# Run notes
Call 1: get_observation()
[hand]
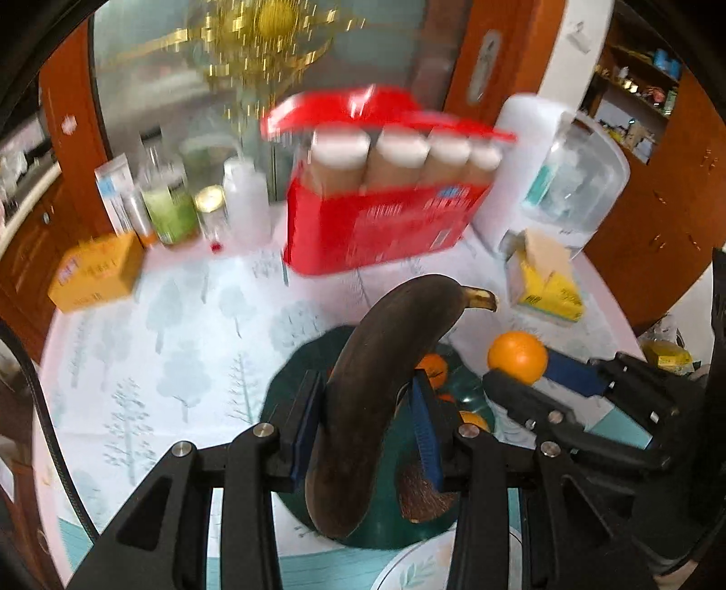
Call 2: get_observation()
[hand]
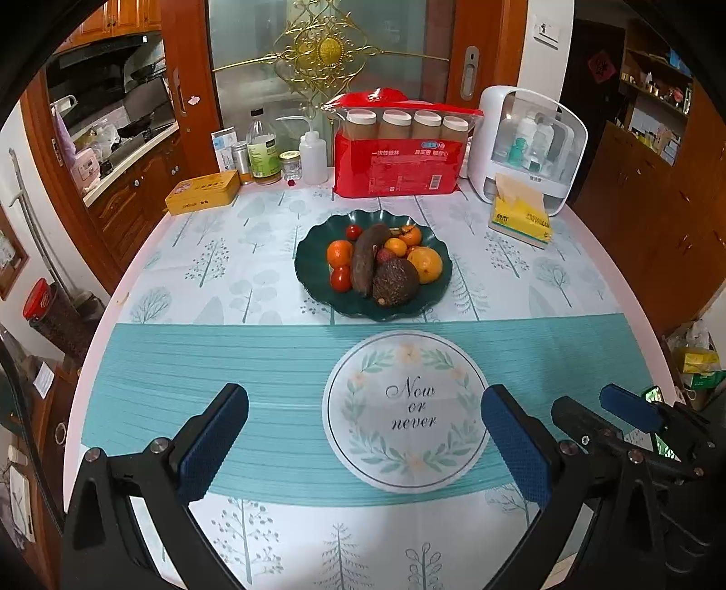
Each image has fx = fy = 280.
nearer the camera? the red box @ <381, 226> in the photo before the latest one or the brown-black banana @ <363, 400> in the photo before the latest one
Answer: the brown-black banana
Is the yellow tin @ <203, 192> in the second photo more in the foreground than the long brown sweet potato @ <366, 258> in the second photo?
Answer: no
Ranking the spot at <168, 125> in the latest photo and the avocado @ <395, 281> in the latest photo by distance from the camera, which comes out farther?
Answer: the spot at <168, 125> in the latest photo
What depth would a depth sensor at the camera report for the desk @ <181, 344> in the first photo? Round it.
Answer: approximately 29 centimeters
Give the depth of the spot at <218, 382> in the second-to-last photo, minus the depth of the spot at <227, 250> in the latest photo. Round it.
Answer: -20 centimeters
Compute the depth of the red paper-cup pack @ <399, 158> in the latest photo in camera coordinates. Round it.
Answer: approximately 50 centimeters
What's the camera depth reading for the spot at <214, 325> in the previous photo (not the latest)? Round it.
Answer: approximately 31 centimeters
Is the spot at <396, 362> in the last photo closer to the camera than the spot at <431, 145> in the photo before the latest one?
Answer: no
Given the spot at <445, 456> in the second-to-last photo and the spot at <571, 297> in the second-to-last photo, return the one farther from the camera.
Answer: the spot at <571, 297> in the second-to-last photo
